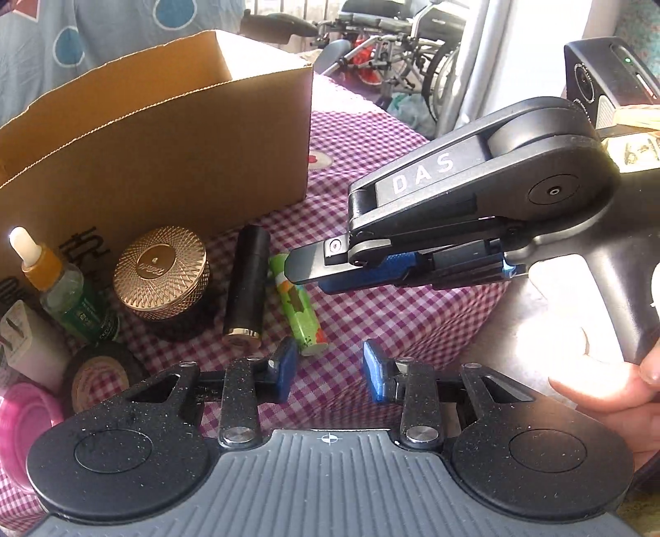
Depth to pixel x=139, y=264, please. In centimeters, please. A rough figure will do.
about 13 centimeters
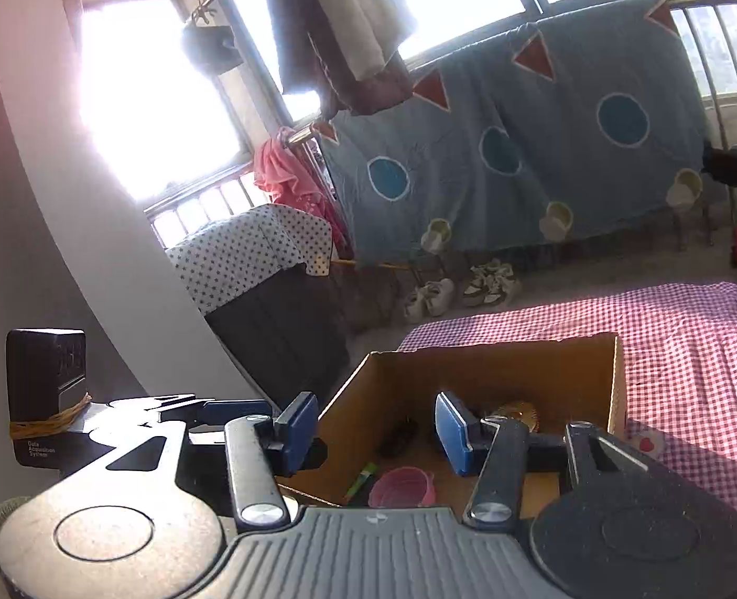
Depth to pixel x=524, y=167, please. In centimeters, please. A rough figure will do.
about 135 centimeters
